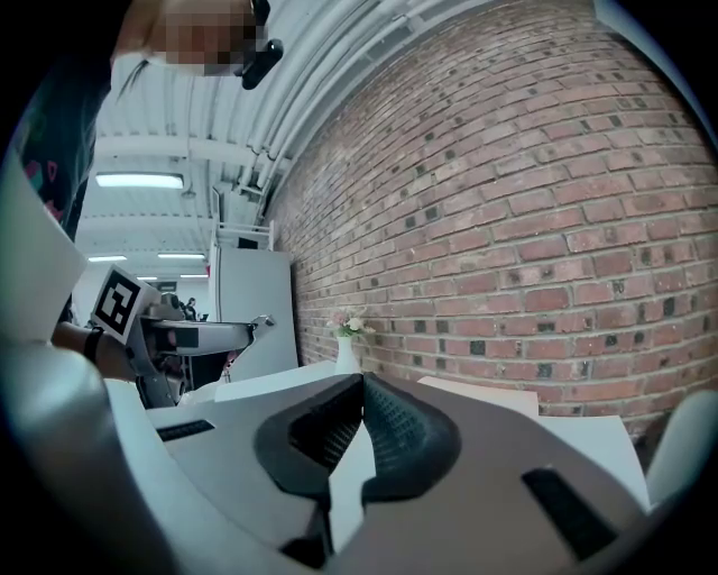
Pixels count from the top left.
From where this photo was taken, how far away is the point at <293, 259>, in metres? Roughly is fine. 1.42 metres.
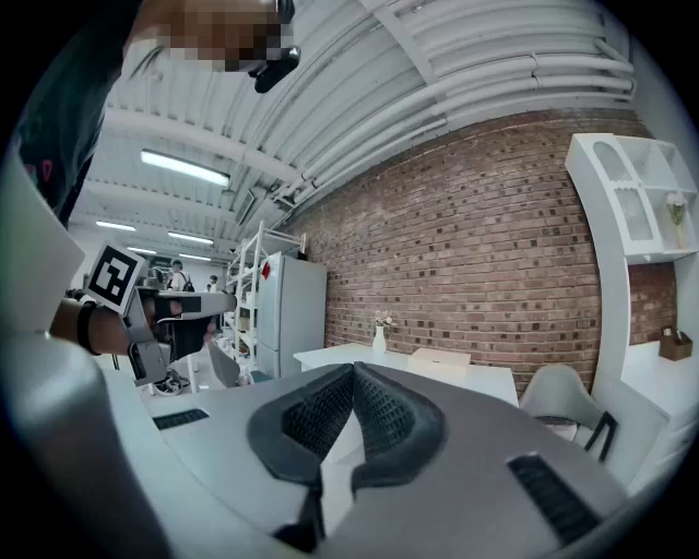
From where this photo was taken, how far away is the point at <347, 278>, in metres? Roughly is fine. 1.69 metres.
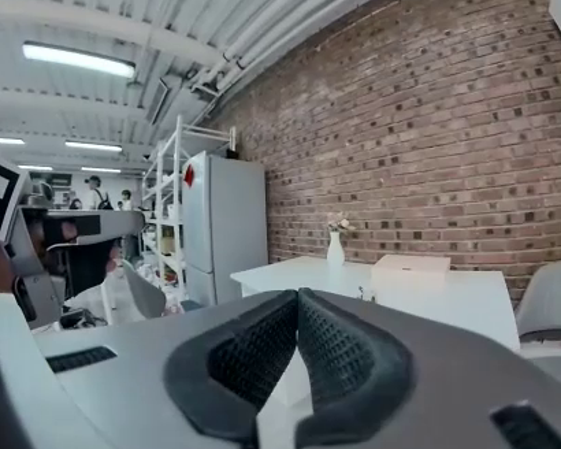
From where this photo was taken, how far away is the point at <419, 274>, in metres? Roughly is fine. 0.79 metres.
